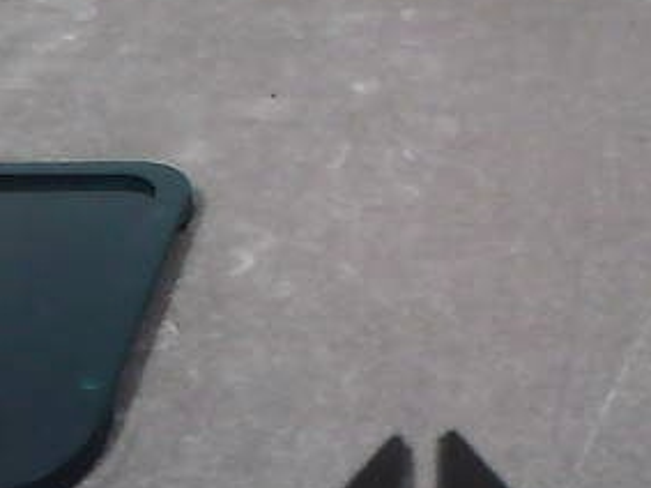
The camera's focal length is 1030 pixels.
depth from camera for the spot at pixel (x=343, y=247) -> Roughly 35.9 cm from the viewpoint.
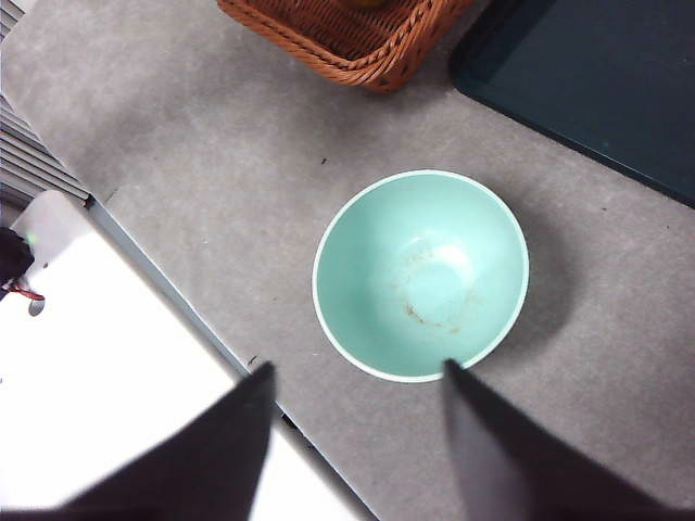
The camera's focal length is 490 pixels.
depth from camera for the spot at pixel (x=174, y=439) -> Roughly 8.5 cm from the viewpoint.
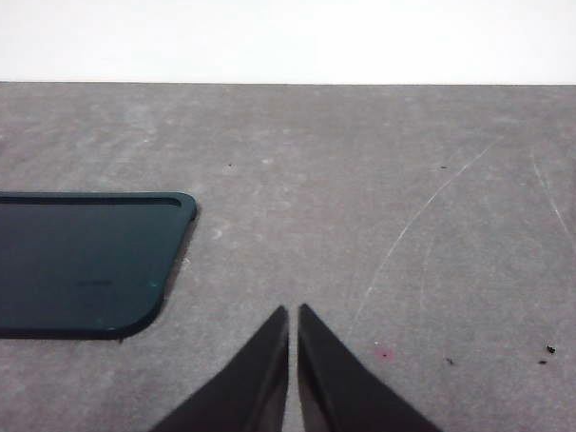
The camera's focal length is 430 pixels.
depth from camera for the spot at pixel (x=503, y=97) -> Roughly 62.5 cm from the viewpoint.
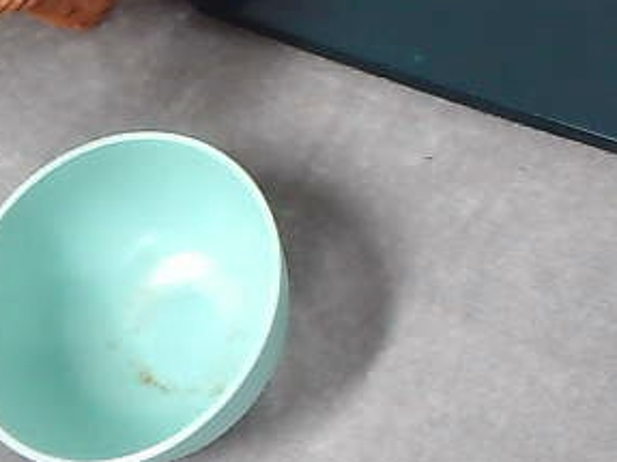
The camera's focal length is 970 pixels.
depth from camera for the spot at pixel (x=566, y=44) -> Roughly 36.6 cm from the viewpoint.
